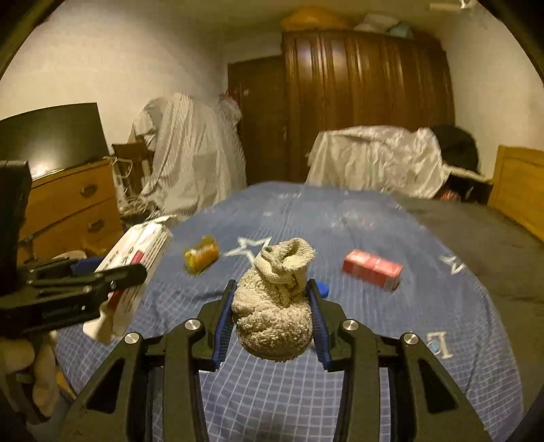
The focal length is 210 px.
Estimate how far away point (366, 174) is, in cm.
137.8
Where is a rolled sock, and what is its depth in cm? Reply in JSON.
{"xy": [275, 306], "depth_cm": 9.4}
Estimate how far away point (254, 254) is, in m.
0.476
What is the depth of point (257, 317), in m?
0.089
